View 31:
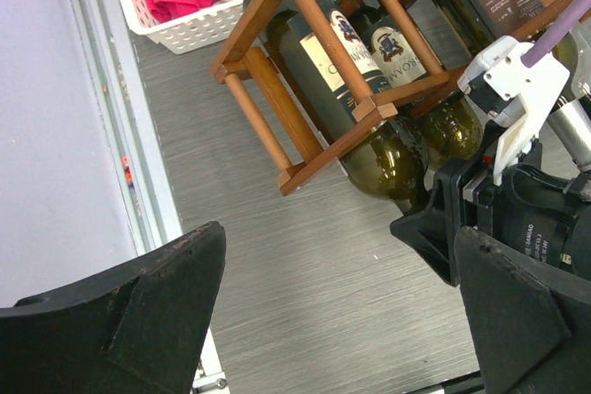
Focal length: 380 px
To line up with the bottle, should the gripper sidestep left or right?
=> right
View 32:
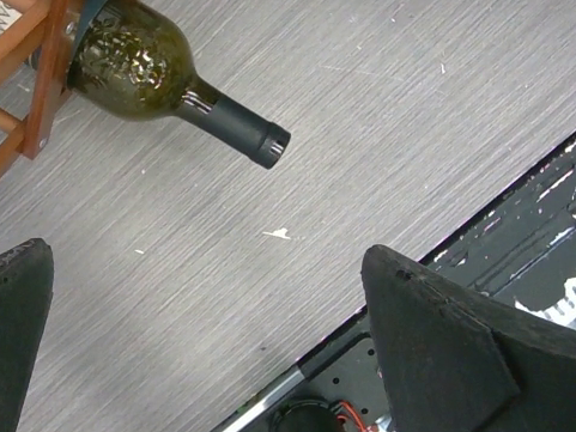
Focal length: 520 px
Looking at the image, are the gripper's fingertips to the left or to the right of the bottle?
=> right
